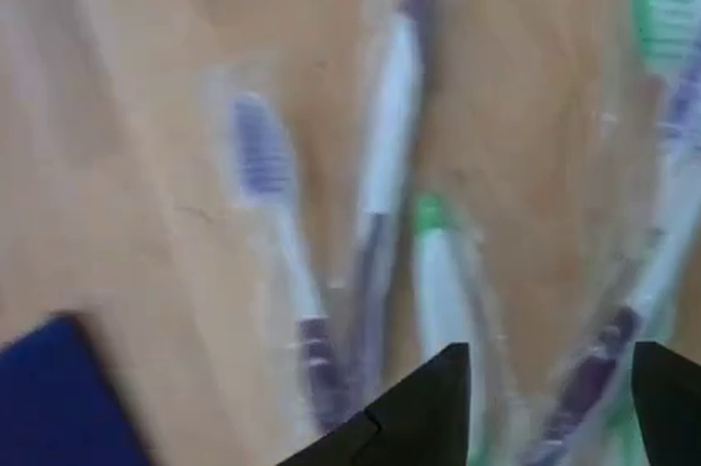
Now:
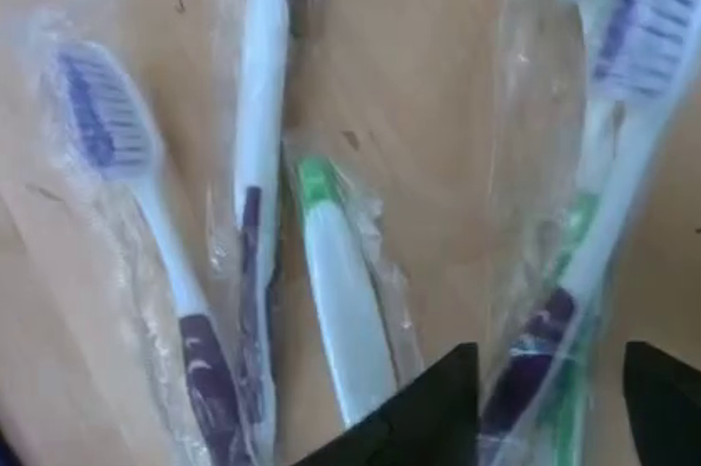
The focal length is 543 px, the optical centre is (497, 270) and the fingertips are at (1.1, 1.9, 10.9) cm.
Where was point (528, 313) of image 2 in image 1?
[595, 329]
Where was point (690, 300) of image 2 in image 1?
out of view
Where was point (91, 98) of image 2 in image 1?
[255, 138]
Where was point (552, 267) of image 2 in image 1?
[621, 289]
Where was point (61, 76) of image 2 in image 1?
[235, 120]
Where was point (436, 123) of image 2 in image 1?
[535, 166]
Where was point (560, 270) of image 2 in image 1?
[628, 292]
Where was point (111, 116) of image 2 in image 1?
[269, 152]
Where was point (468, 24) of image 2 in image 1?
[567, 85]
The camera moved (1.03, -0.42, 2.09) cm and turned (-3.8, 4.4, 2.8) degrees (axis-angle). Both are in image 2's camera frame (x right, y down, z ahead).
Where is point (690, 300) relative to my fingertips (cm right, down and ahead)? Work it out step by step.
Match in image 1: out of view, so can't triangulate
Estimated depth ≈ 10.7 cm
Right of the camera = (x − centre x) × depth ÷ focal length = (690 − 497) × 10.7 ÷ 543 = 3.8 cm
Down from the camera = (y − centre y) × depth ÷ focal length = (300 − 270) × 10.7 ÷ 543 = 0.6 cm
Offset = (right, down, depth) − fingertips = (3.8, 0.6, 10.7) − (1.1, 1.9, 10.9) = (2.7, -1.3, -0.2) cm
Between the fingers? maybe
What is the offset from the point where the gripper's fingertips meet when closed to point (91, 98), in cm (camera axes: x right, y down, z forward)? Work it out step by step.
Match in image 1: (255, 138)
Lens distortion: small
With the camera's turn undone = (255, 138) rotated by (3.8, -4.4, -2.8) degrees = (191, 107)
Shift in x = 191 − 91 = 100 px
Pixels from centre = 191 − 497 = -306 px
Depth = (focal length × move right − pixels from centre × move ahead) ÷ shift = (543 × 1.03 − (-306) × 2.09) ÷ 100 = (559.29 − (-639.54)) ÷ 100 = 1198.83 ÷ 100 = 12.0 cm
Right of the camera ≈ -9.1 cm
Down from the camera ≈ -3.9 cm
Offset = (right, down, depth) − fingertips = (-9.1, -3.9, 12.0) − (1.1, 1.9, 10.9) = (-10.2, -5.8, 1.1) cm
Between the fingers? no
